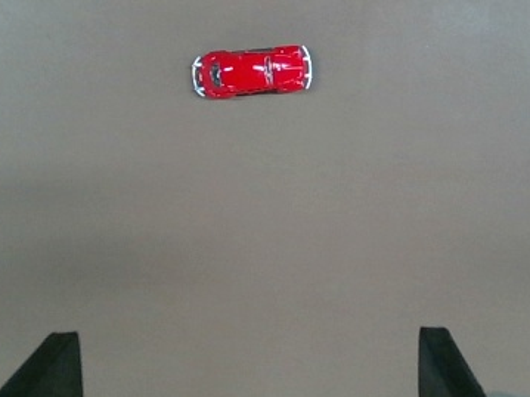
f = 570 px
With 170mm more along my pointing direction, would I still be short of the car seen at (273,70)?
yes
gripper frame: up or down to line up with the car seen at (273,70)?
up
